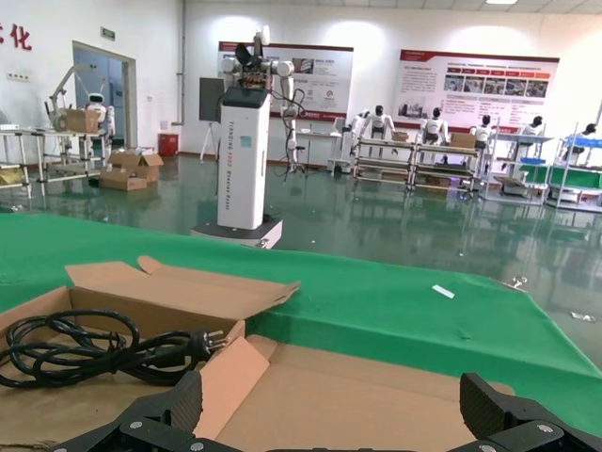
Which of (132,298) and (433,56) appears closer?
(132,298)

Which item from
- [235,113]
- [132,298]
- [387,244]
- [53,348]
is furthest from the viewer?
[387,244]

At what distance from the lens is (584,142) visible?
4.920 meters

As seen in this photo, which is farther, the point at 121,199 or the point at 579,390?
the point at 121,199

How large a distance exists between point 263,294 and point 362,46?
6.455 metres

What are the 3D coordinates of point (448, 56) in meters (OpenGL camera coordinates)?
(2.351, 2.773, -5.921)

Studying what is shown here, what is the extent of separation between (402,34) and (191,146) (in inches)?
167.03

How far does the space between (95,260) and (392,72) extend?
6.375 m

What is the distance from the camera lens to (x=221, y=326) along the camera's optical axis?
0.438m

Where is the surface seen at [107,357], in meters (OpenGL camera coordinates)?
(-0.202, -0.133, -0.377)

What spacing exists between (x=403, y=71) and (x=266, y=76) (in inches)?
170.32

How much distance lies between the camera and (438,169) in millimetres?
5722

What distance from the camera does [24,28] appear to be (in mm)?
4487

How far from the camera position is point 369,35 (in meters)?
6.076

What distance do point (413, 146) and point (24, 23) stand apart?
17.590 ft

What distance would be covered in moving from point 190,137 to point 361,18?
3715 mm

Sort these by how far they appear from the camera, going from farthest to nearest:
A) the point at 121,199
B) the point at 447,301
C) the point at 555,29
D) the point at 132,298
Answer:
the point at 555,29, the point at 121,199, the point at 447,301, the point at 132,298

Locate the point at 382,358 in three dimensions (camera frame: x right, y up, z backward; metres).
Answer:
(0.102, -0.167, -0.473)

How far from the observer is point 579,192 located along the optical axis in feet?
16.956

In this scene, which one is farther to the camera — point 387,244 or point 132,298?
point 387,244

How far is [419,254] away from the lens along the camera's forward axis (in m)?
3.208

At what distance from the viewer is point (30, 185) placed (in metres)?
4.286

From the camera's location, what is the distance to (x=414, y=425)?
1.160 feet
